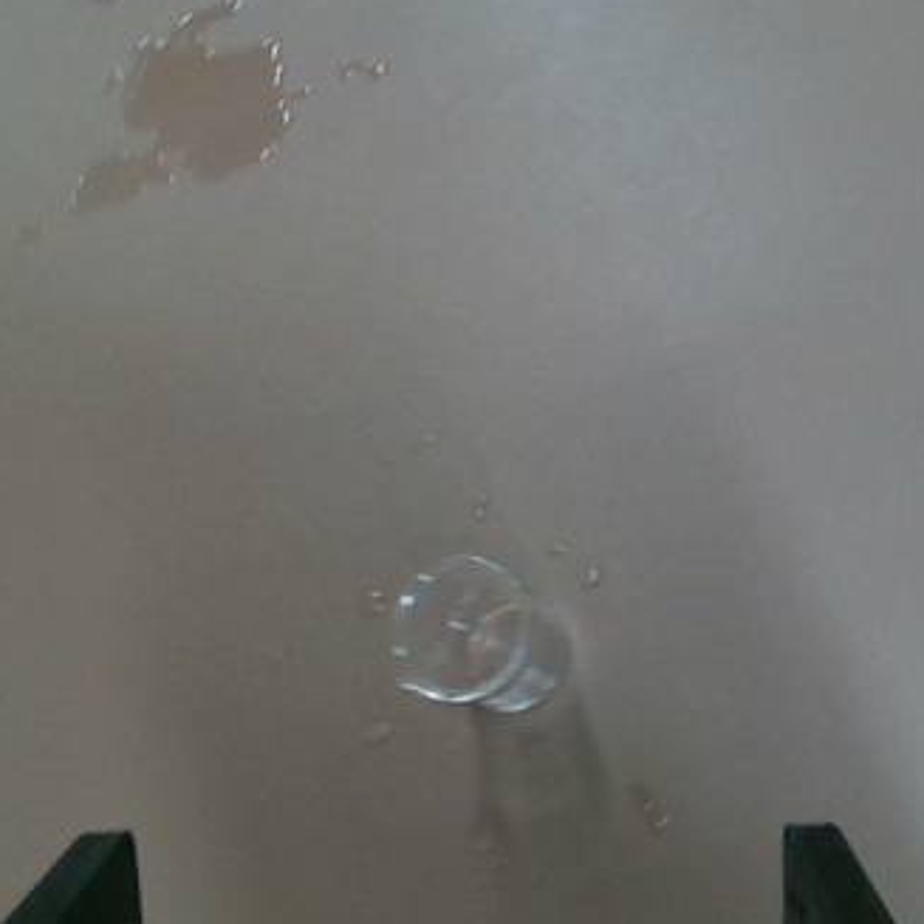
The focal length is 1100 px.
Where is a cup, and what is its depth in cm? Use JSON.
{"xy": [478, 642], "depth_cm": 44.6}
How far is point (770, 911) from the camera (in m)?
0.381
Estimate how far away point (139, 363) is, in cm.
54.8
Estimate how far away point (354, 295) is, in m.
0.521
